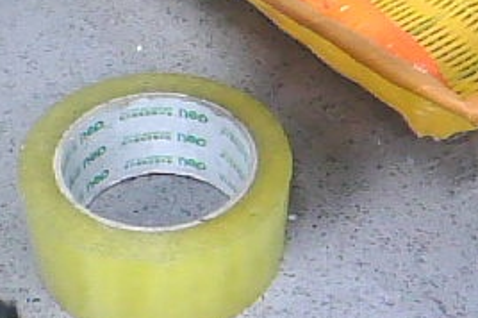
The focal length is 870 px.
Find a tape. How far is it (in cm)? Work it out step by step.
Position in the image: (179, 279)
Opposite edges: (25, 204), (286, 204)
Span in the image = 286 - 25 = 261 px
True span ≈ 10.0 cm
Distance from the camera = focal length × true span / span in the image = 870 × 10.0 / 261 = 33.3 cm
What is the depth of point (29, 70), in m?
0.465
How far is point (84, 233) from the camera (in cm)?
32.6
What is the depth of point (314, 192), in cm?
41.4
